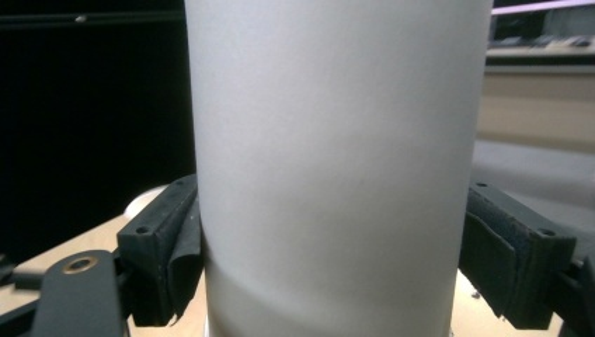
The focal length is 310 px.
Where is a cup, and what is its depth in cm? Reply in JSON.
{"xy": [337, 162], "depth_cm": 5.3}
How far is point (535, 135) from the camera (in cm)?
129.7
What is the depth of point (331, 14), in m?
0.047
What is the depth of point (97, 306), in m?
0.051
